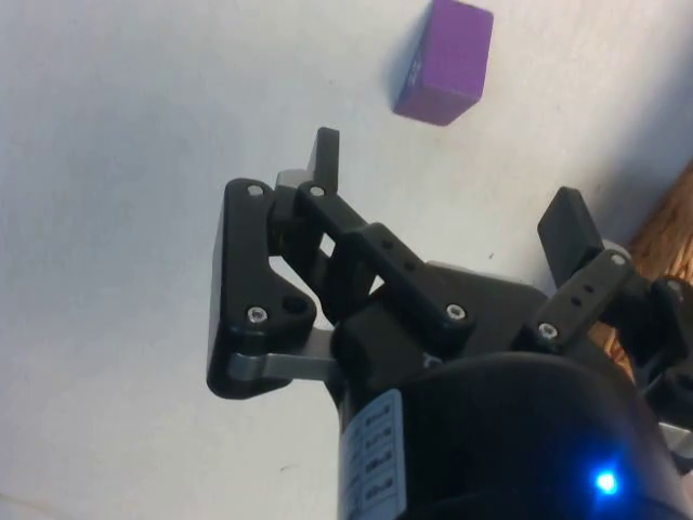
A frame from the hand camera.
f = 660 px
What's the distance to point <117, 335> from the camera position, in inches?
16.7 in.
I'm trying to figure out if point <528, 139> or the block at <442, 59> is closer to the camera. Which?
The block at <442, 59>.
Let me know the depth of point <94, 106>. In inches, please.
12.8 in.
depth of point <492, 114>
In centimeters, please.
33.5 cm.
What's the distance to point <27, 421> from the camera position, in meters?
0.475 m.
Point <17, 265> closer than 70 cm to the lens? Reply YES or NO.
YES.
